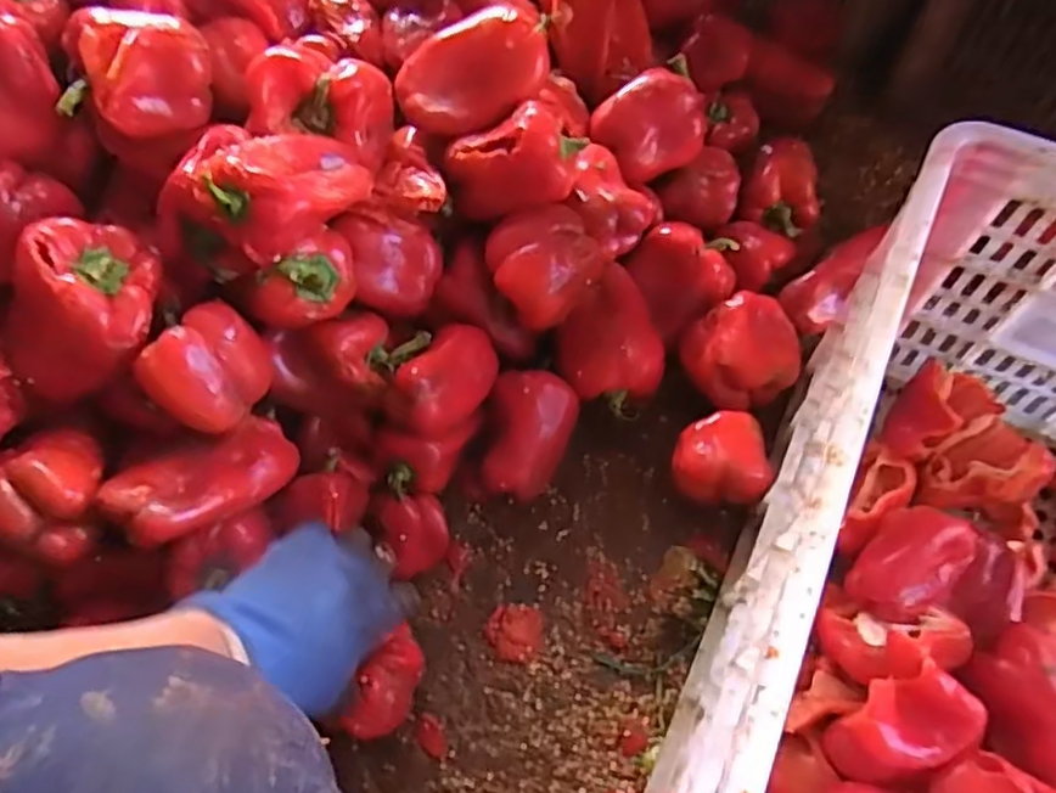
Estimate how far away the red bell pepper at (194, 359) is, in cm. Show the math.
Endpoints: (251, 326), (164, 412)
Real span: about 8.6 cm
Span in pixels = sqrt((251 - 164)^2 + (412 - 326)^2) = 122 px
Focal length: about 760 px
Depth = focal length * real span / span in pixels = 760 * 8.6 / 122 = 53.6 cm
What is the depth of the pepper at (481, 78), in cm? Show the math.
Endpoints: (400, 108), (546, 33)
Real span: about 13.3 cm
Span in pixels = sqrt((546 - 400)^2 + (108 - 33)^2) = 164 px
Depth = focal length * real span / span in pixels = 760 * 13.3 / 164 = 61.6 cm
